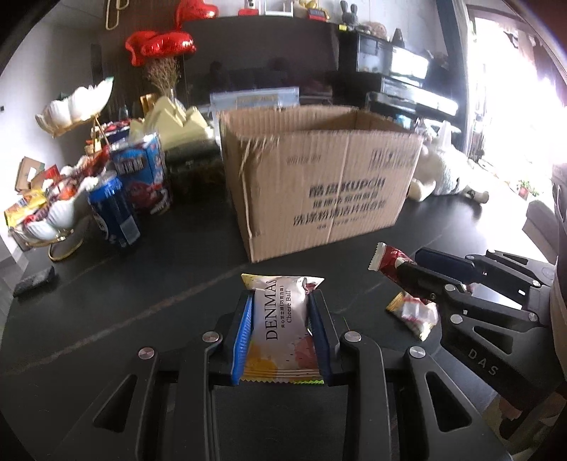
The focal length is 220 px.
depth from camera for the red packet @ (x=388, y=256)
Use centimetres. roughly 16.2 centimeters
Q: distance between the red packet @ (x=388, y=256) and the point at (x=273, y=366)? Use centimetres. roughly 12.3 centimeters
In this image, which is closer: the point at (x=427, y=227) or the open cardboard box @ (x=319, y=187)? the open cardboard box @ (x=319, y=187)
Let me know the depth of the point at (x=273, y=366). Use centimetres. roughly 9.5 centimeters
